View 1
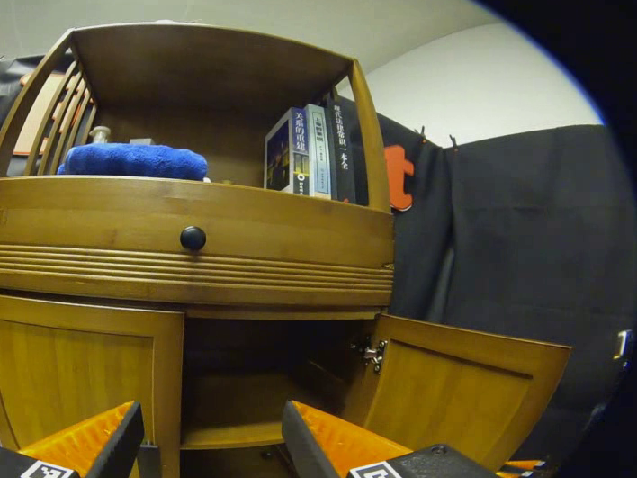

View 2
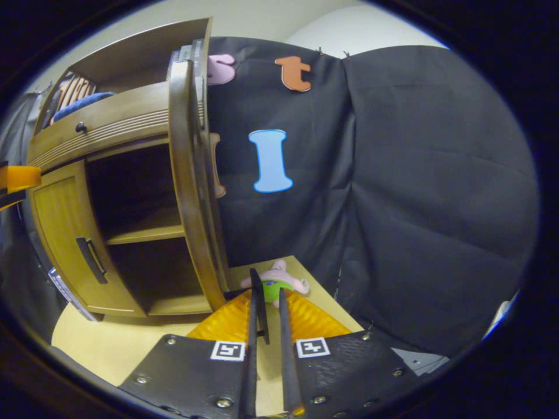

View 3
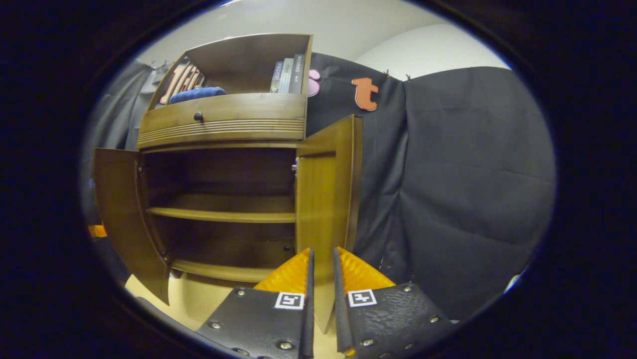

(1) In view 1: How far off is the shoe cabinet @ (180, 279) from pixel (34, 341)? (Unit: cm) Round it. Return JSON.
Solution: {"value_cm": 19}
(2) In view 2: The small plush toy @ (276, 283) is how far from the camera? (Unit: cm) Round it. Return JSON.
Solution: {"value_cm": 59}
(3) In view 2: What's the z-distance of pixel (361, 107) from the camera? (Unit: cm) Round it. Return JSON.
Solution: {"value_cm": 77}
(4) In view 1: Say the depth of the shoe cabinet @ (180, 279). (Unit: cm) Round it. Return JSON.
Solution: {"value_cm": 26}
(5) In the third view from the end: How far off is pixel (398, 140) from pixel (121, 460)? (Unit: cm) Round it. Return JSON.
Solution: {"value_cm": 117}
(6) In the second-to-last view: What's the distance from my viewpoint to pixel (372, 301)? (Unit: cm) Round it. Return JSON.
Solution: {"value_cm": 93}
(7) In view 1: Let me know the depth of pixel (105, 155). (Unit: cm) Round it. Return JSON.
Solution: {"value_cm": 26}
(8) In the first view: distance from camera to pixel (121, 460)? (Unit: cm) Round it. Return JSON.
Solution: {"value_cm": 6}
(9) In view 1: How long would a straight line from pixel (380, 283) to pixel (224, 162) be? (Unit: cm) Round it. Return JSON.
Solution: {"value_cm": 50}
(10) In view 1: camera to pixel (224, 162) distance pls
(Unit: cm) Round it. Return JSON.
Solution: {"value_cm": 66}
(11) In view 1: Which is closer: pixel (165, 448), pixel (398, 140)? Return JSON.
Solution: {"value": "pixel (165, 448)"}
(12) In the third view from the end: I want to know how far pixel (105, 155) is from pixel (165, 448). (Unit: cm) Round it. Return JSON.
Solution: {"value_cm": 43}
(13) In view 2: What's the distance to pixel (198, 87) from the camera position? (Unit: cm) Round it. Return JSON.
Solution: {"value_cm": 28}
